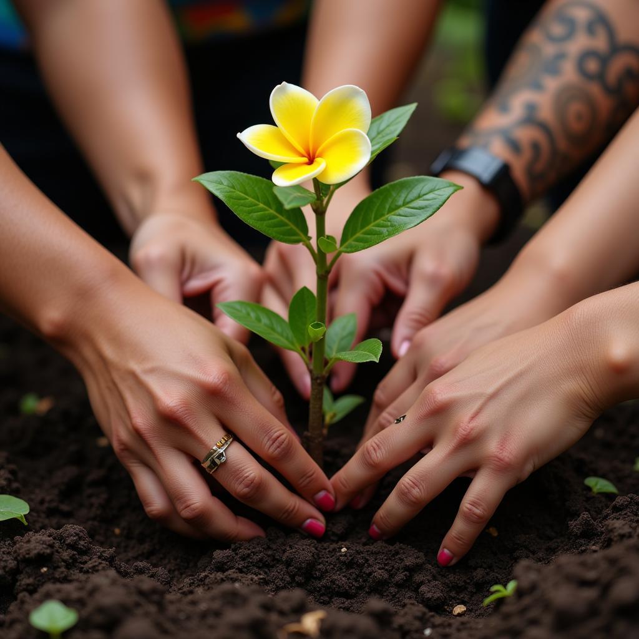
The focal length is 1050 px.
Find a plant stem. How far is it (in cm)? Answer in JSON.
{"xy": [319, 346], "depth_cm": 54.0}
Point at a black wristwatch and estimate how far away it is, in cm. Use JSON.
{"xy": [488, 180], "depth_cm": 72.2}
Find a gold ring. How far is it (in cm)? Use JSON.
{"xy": [217, 454], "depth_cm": 53.8}
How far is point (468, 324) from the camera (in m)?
0.597
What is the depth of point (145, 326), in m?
0.562
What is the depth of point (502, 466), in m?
0.520
